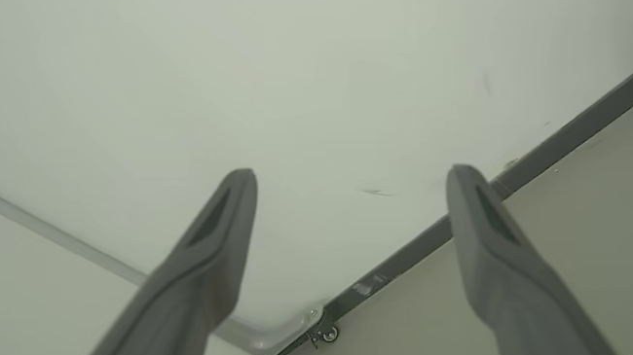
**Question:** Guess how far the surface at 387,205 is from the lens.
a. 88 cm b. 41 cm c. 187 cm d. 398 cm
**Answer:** a. 88 cm

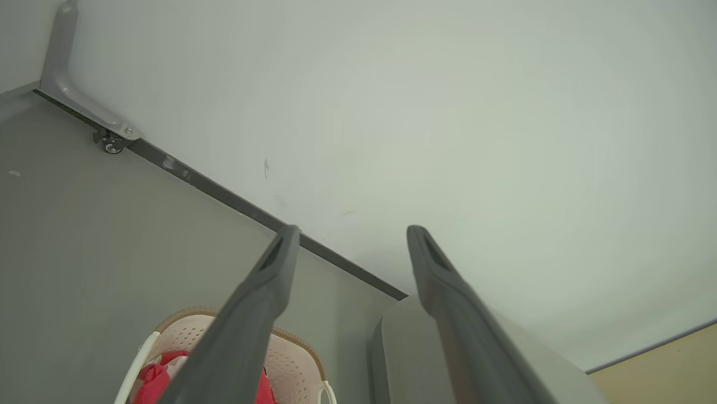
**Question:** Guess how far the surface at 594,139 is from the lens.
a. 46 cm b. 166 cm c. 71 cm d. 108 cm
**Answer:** c. 71 cm

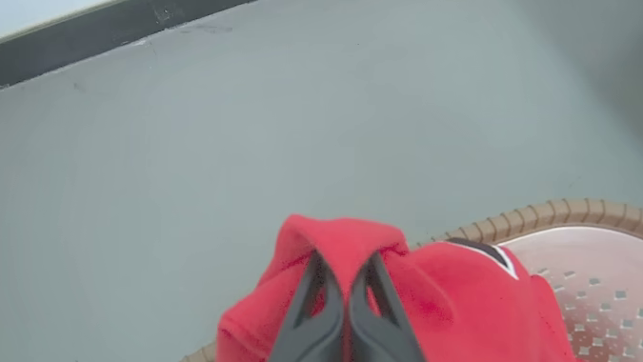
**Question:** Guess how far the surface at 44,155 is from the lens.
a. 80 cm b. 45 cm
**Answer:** b. 45 cm

